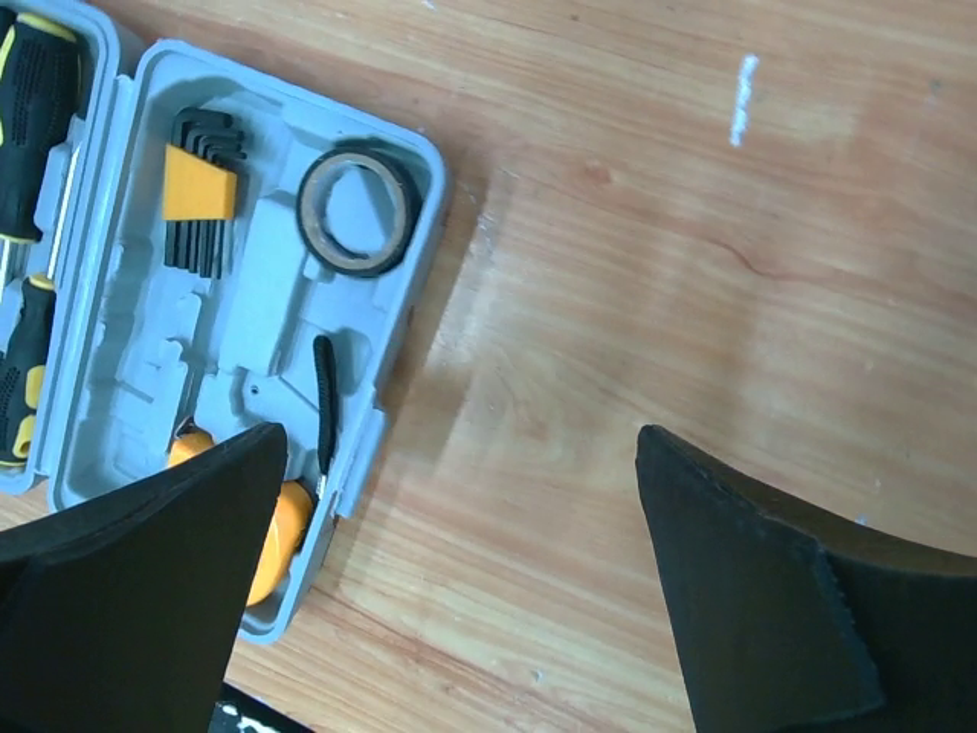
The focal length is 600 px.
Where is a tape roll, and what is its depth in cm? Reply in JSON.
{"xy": [324, 174], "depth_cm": 19.9}
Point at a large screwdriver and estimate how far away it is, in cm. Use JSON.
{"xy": [38, 52], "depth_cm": 21.3}
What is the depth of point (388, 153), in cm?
19.4
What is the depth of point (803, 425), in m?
0.191
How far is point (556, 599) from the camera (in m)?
0.223
